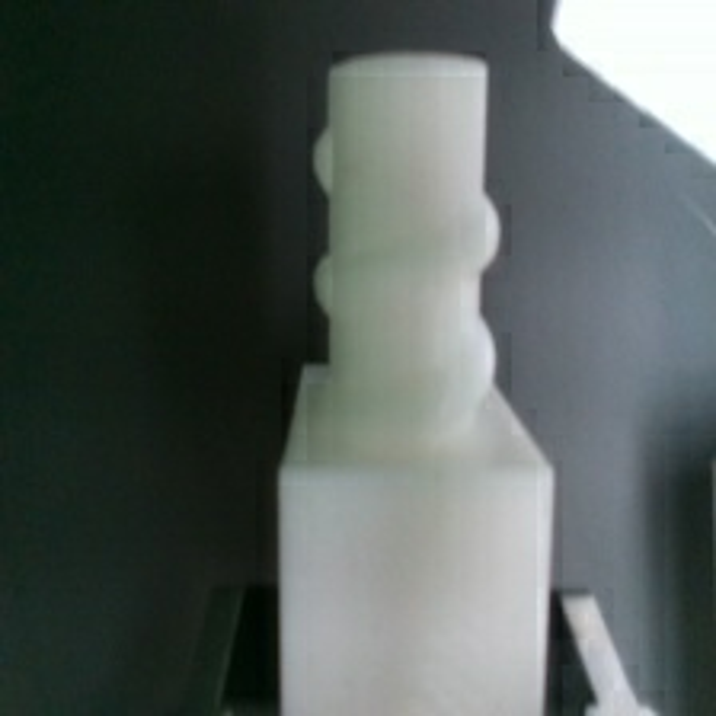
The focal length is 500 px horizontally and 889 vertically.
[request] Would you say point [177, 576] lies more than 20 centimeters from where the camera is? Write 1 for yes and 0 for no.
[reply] 0
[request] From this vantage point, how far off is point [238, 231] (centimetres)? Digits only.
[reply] 11.4
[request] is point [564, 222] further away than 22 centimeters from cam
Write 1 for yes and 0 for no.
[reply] 0
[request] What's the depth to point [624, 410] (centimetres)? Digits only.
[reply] 12.4
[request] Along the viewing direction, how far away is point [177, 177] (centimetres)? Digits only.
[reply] 11.2
